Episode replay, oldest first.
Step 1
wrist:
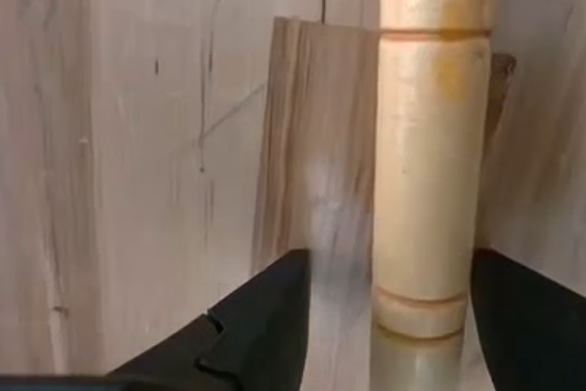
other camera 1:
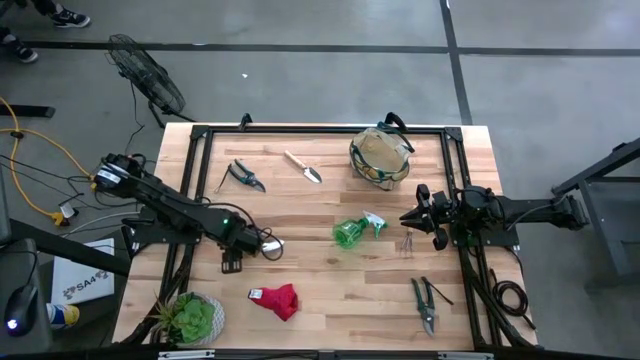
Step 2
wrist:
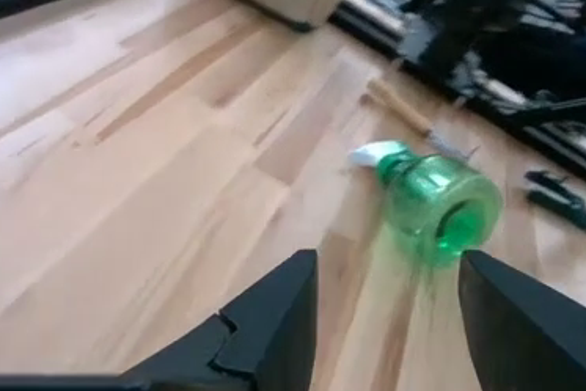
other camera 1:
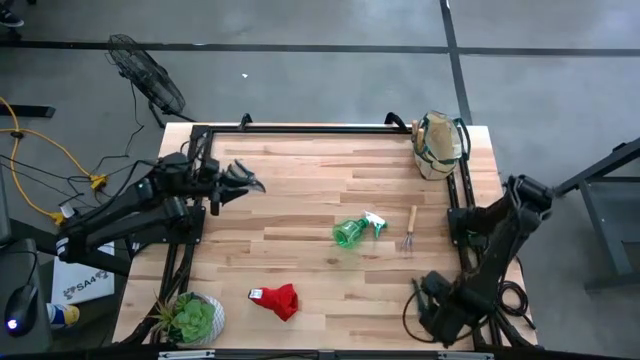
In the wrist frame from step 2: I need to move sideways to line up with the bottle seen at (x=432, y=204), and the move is 6 cm right.
